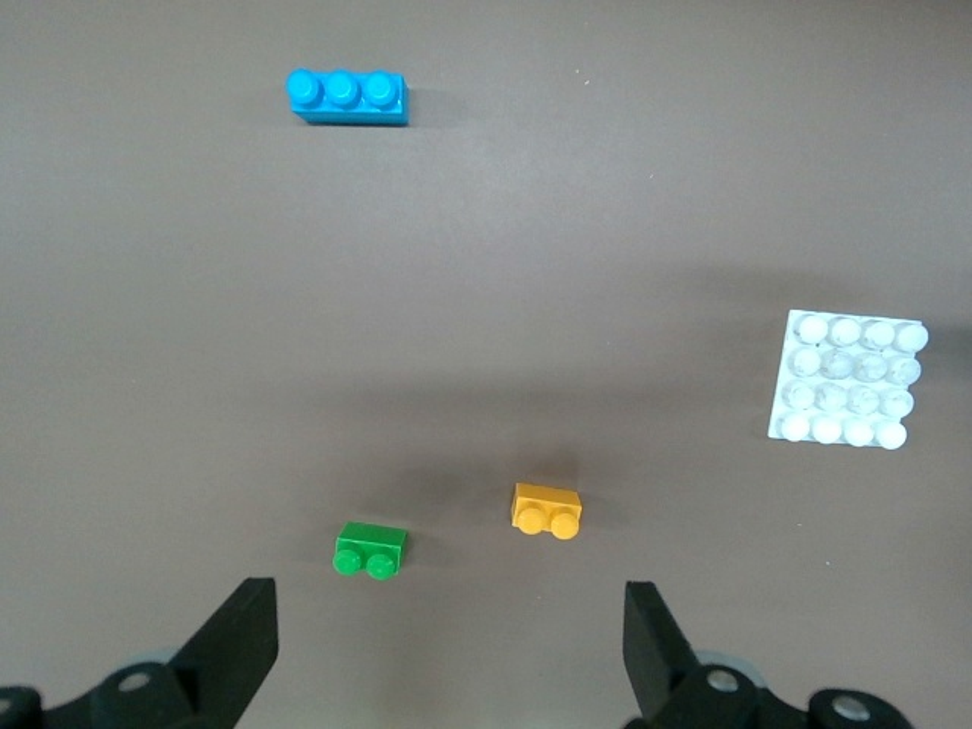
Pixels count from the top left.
Query: With the camera looking straight north, which compass direction, east or west, leads from the green brick at [369, 547] toward the small orange-yellow two-stud plastic block at [541, 508]?
a) west
b) east
Result: b
Query: Listing the small orange-yellow two-stud plastic block at [541, 508] and the green brick at [369, 547] by position from left to right, someone accidentally reversed the order. Which ended up last, the small orange-yellow two-stud plastic block at [541, 508] or the green brick at [369, 547]?
a) the green brick
b) the small orange-yellow two-stud plastic block
Result: a
